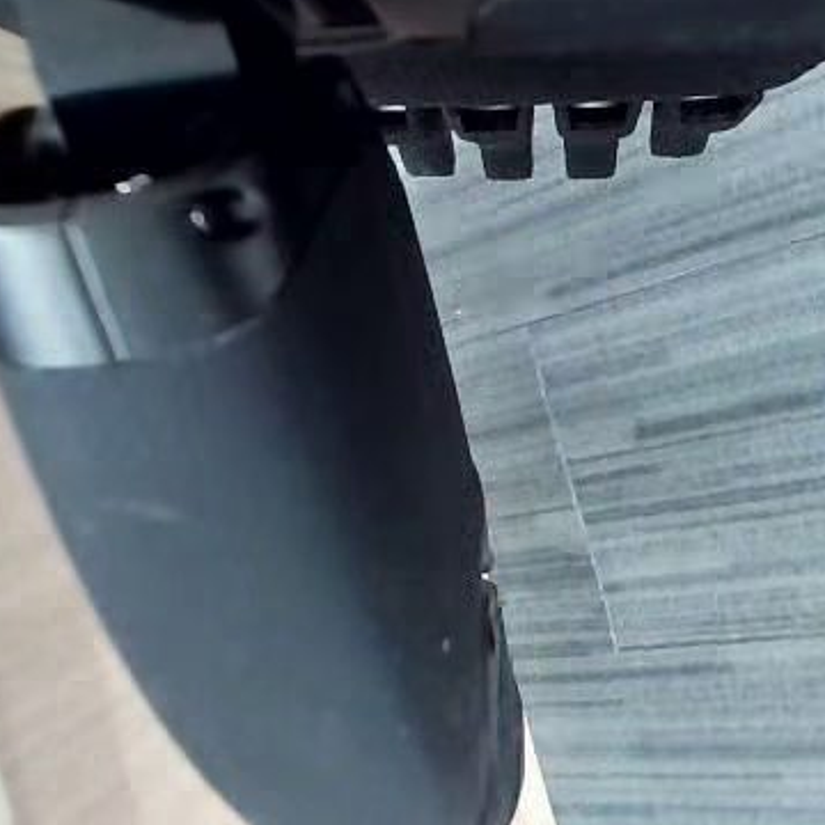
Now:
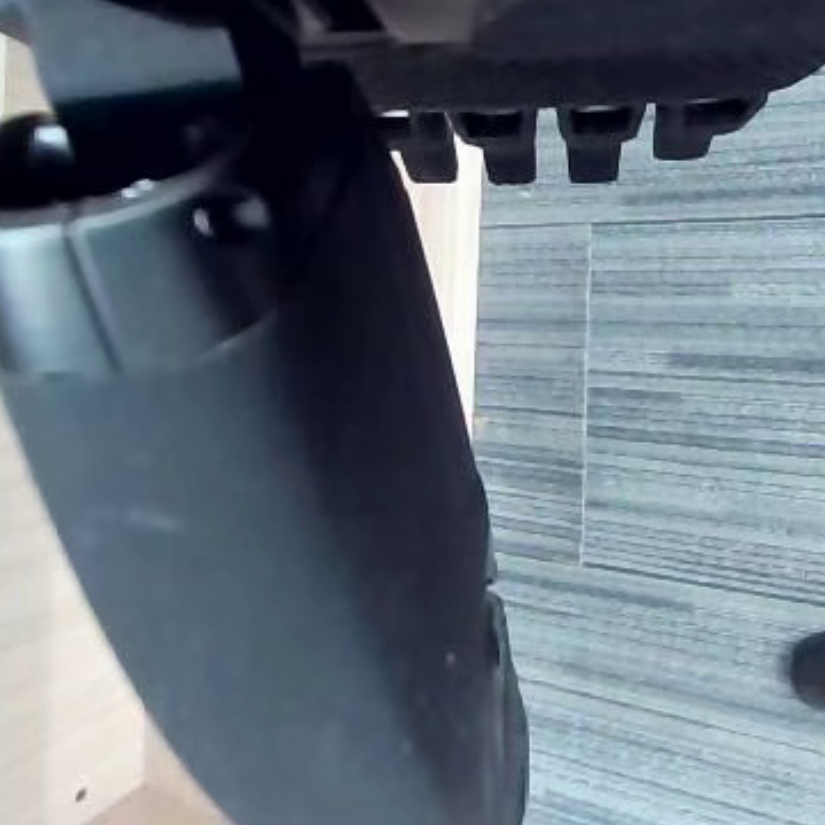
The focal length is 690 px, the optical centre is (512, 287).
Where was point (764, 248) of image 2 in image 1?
[688, 307]
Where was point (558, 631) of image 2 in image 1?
[618, 719]
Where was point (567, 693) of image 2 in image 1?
[642, 778]
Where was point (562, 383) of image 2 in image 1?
[547, 481]
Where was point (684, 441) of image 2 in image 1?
[674, 507]
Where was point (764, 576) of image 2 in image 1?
[787, 619]
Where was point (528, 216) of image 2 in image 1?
[468, 331]
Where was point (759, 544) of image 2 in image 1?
[773, 588]
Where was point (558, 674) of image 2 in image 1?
[628, 761]
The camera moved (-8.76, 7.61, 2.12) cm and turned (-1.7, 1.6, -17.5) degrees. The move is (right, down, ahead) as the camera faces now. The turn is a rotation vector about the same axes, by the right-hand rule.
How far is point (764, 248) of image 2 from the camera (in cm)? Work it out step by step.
In image 1: (688, 307)
Lens distortion: small
With the camera's turn undone = (688, 307) rotated by (1.7, -1.6, 17.5) degrees = (657, 335)
Shift in x = 657 - 764 = -107 px
Pixels from centre = 657 - 512 = 145 px
Depth = (focal length · move right - pixels from centre · move ahead) / shift = (690 · (-8.76) - 145 · 2.12) / (-107) = (-6044.4 - 307.4) / (-107) = -6351.8 / (-107) = 59.4 cm
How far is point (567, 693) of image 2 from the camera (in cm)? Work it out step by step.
In image 1: (642, 778)
Lens distortion: small
With the camera's turn undone = (642, 778) rotated by (1.7, -1.6, 17.5) degrees = (473, 760)
Shift in x = 473 - 567 = -94 px
Pixels from centre = 473 - 512 = -39 px
Depth = (focal length · move right - pixels from centre · move ahead) / shift = (690 · (-8.76) - (-39) · 2.12) / (-94) = (-6044.4 - (-82.68)) / (-94) = -5961.72 / (-94) = 63.4 cm
